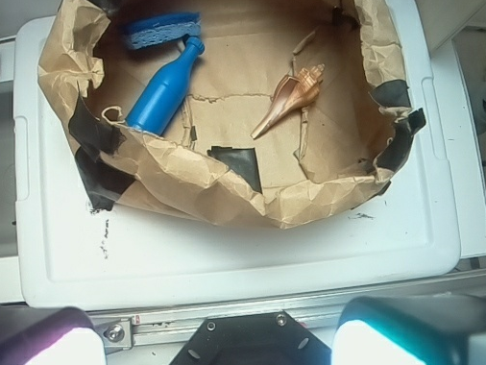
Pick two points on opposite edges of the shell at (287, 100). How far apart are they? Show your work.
Physical size ≈ 2.8 cm
Edges: (277, 85), (294, 111)
Size in the image = √((294 − 277)² + (111 − 85)²) = 31 px
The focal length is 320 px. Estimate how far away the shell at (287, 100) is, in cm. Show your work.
Depth = focal length × physical size ÷ size in the image = 320 × 2.8 ÷ 31 = 28.9 cm
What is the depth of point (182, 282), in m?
0.287
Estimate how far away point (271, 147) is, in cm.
29.8
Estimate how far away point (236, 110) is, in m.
0.302
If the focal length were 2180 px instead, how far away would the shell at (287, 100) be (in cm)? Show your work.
Depth = focal length × physical size ÷ size in the image = 2180 × 2.8 ÷ 31 = 196.9 cm
